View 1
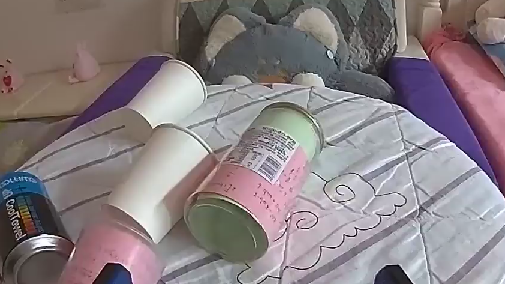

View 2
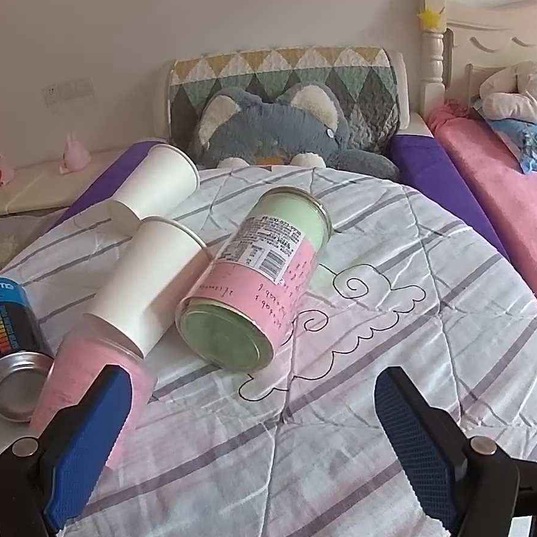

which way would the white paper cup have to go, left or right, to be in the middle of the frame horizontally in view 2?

right

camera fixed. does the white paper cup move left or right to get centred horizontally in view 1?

right

